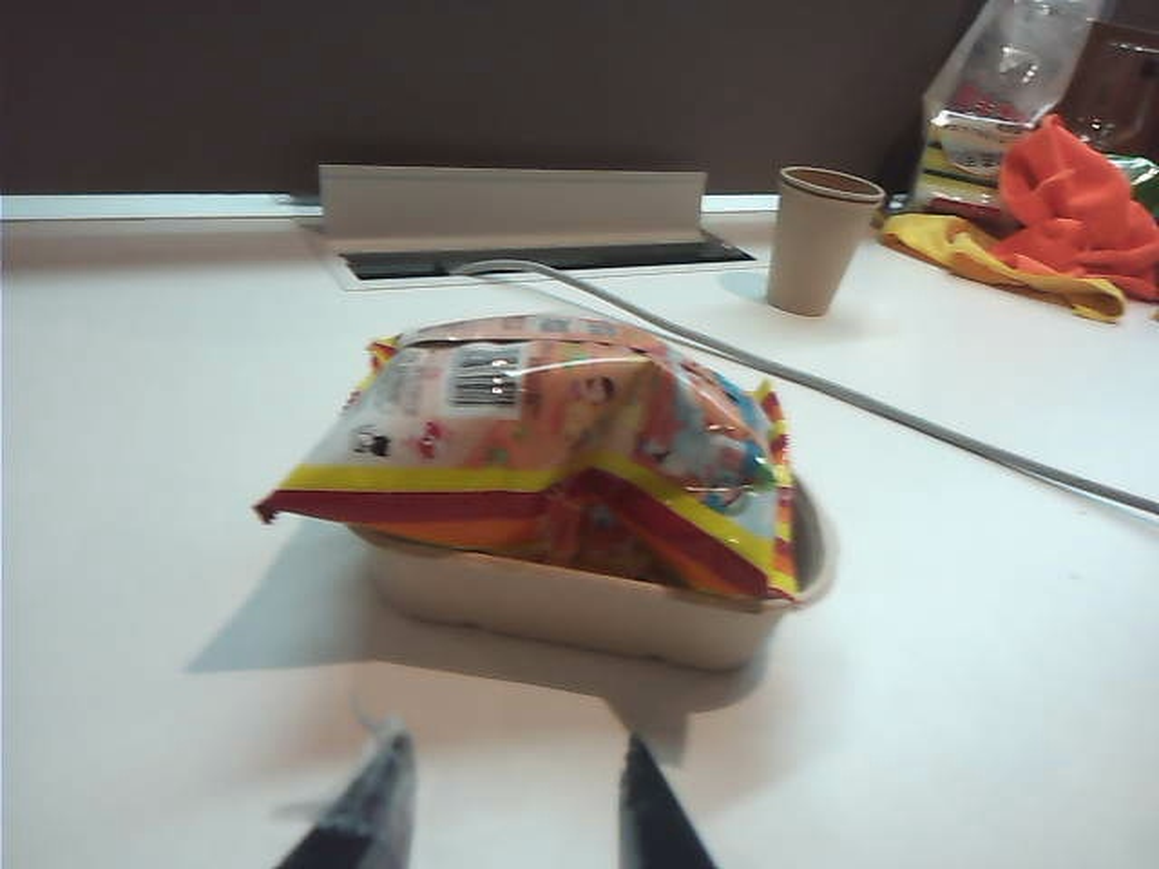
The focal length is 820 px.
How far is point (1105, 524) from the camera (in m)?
0.446
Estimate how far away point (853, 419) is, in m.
0.512
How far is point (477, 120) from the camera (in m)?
0.693
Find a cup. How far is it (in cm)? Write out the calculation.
Position in the image: (826, 209)
Opposite edges: (813, 316), (834, 171)
Span in the image = sqrt((834 - 813)^2 + (316 - 171)^2) = 147 px
Actual span ≈ 11.6 cm
Distance from the camera = focal length * actual span / span in the image = 820 * 11.6 / 147 = 64.7 cm
